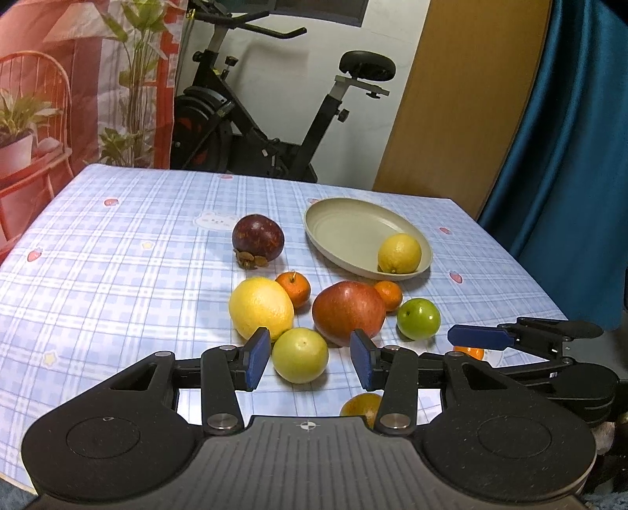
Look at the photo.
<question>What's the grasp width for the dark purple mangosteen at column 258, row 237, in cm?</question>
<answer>Approximately 5.8 cm</answer>
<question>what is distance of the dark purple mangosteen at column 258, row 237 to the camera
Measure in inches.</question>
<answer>Approximately 12.2 in</answer>
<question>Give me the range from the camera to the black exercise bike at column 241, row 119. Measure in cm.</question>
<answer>Approximately 108.2 cm</answer>
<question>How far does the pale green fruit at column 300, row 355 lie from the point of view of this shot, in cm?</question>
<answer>Approximately 21.6 cm</answer>
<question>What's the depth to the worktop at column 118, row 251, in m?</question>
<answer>Approximately 0.308 m</answer>
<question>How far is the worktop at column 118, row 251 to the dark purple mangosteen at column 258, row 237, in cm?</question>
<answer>Approximately 18.1 cm</answer>
